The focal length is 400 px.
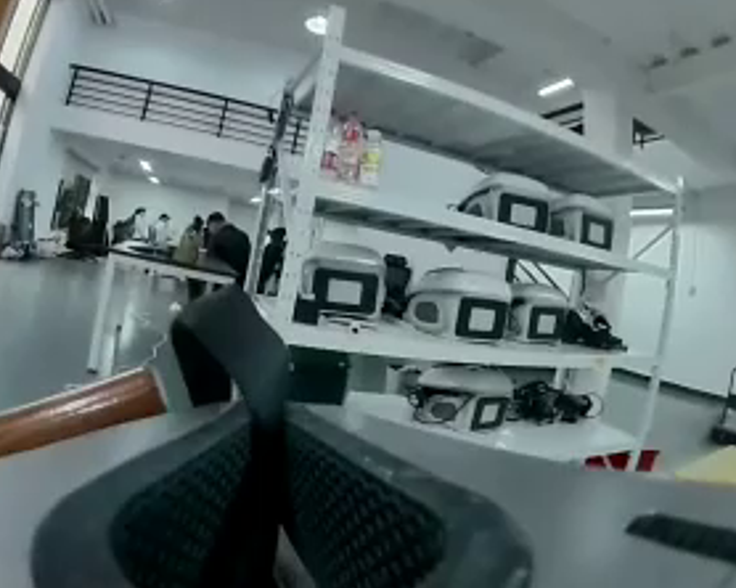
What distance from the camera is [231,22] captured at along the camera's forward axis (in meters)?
5.519

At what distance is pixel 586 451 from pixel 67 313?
3525 mm

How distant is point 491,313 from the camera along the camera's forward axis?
1.479 meters

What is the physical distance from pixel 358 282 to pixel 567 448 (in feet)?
3.801

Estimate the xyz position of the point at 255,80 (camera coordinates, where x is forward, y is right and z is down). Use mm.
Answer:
(6326, -1906, -3847)

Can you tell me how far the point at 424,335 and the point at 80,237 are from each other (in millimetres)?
6866

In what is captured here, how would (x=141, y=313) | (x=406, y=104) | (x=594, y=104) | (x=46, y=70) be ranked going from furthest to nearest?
1. (x=46, y=70)
2. (x=141, y=313)
3. (x=594, y=104)
4. (x=406, y=104)

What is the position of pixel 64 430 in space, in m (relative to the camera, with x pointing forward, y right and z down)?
(0.090, -0.080, 0.042)

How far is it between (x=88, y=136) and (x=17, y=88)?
1.590 meters

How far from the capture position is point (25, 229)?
14.359 ft

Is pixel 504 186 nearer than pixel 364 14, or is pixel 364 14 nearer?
pixel 504 186

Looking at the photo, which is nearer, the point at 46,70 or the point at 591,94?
the point at 591,94

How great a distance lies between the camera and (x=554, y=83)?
21.767ft

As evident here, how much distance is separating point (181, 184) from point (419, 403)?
695.2cm

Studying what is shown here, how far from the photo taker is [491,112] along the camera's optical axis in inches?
50.88

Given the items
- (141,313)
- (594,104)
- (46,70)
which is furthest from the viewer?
(46,70)

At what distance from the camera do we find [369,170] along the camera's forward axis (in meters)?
1.149

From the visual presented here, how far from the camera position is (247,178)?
678.4 centimetres

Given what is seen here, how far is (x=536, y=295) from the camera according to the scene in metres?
1.680

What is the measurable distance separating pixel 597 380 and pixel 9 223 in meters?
6.815

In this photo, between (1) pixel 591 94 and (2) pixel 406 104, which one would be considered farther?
(1) pixel 591 94

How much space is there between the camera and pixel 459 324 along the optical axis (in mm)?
1419

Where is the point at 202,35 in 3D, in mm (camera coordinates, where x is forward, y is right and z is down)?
(5771, -2808, -4646)
